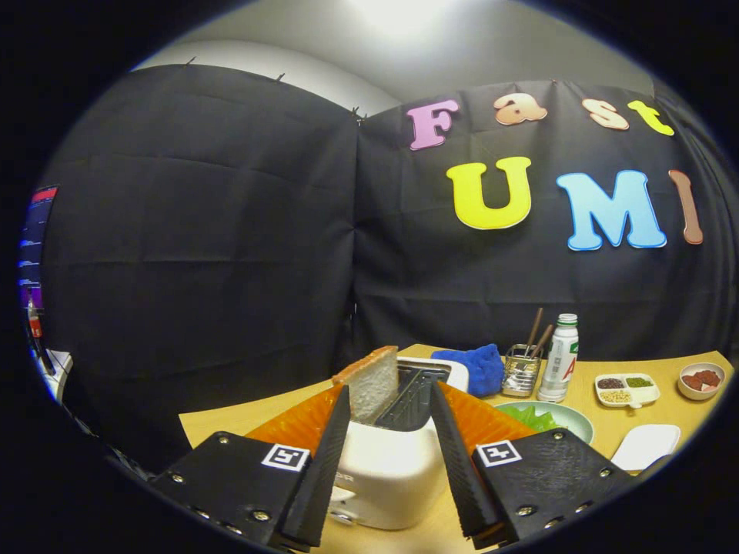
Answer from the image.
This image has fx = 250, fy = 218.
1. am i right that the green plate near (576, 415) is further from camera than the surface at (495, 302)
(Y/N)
N
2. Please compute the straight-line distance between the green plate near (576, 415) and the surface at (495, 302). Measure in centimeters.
49.0 cm
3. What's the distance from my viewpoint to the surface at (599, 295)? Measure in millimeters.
470 mm
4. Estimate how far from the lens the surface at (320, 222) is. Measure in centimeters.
94.7 cm
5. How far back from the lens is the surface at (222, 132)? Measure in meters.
0.618 m
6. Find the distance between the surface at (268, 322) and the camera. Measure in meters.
0.785 m
